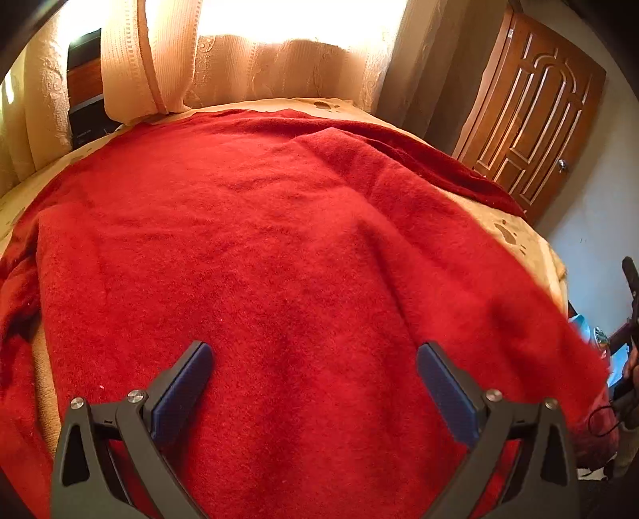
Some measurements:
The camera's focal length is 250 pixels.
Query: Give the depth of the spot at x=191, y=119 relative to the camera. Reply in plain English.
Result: That's 11.3 inches.
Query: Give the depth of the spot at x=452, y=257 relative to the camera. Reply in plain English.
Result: That's 6.5 inches.
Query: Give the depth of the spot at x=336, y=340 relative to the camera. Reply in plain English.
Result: That's 4.6 inches.
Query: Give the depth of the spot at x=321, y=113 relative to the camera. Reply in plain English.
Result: That's 16.3 inches.
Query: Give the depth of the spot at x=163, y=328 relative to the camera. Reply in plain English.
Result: That's 4.1 inches.
